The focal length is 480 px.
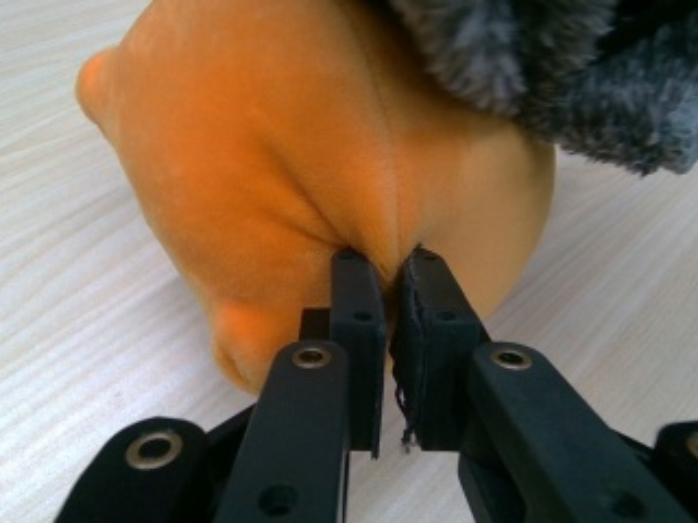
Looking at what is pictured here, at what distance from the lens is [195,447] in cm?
5.8

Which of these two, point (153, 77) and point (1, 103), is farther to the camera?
point (1, 103)

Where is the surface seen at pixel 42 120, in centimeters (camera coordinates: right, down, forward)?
(-15.2, -7.0, 23.1)

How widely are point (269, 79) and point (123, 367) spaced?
11.9 centimetres

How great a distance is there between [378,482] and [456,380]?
0.09m

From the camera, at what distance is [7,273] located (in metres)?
0.18

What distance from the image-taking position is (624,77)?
92 millimetres

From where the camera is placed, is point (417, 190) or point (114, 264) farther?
point (114, 264)

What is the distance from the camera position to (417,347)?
0.254 ft

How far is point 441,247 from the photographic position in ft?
0.33

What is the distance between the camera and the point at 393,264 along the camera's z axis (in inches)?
3.65

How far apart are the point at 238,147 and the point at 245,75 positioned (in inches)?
0.70

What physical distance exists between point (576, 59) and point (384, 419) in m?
0.12

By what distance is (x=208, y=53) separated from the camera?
91 mm

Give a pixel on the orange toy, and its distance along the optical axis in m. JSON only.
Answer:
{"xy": [317, 164], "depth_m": 0.090}

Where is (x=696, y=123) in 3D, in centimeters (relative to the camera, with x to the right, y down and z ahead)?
(6.3, -2.5, 8.5)

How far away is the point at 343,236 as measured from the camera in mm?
93

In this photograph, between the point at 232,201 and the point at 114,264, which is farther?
the point at 114,264
